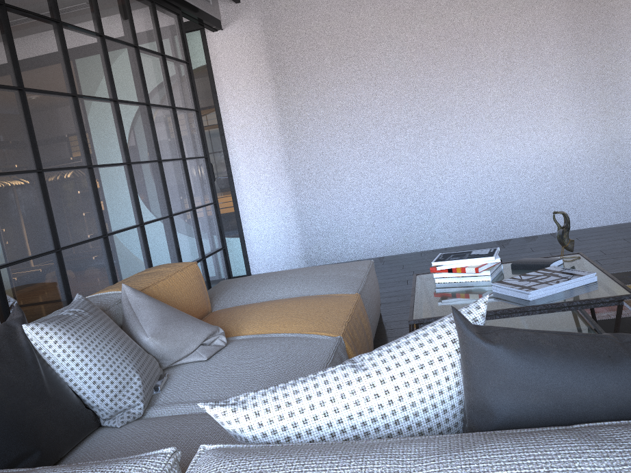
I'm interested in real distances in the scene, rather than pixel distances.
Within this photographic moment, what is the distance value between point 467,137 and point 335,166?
123 centimetres

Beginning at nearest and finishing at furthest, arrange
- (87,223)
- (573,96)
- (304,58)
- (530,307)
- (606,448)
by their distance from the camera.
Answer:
(606,448), (530,307), (87,223), (573,96), (304,58)

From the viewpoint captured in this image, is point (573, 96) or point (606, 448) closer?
point (606, 448)

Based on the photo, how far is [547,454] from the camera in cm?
68

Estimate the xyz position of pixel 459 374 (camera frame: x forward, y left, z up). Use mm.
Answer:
(934, -222, -212)

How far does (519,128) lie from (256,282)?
317 cm

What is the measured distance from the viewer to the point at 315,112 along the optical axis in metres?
5.70

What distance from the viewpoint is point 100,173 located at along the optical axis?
3.31 meters

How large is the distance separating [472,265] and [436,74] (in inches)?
131

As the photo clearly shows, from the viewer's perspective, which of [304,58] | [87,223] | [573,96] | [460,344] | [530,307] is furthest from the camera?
[304,58]

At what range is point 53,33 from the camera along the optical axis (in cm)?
306

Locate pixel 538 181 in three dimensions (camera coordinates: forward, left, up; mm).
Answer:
(5438, -2001, 498)

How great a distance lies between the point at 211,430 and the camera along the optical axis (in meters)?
1.53

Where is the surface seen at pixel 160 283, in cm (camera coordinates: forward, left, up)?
(264, 67, -21)

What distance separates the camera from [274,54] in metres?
5.69

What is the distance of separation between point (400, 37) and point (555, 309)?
13.0ft

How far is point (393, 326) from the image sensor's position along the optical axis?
350 cm

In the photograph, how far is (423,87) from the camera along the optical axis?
549 cm

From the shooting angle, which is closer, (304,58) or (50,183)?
(50,183)

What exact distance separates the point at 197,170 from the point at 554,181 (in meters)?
3.13

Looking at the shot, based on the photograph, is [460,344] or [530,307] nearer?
[460,344]

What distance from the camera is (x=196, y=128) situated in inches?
188

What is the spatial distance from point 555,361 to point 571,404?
0.20ft
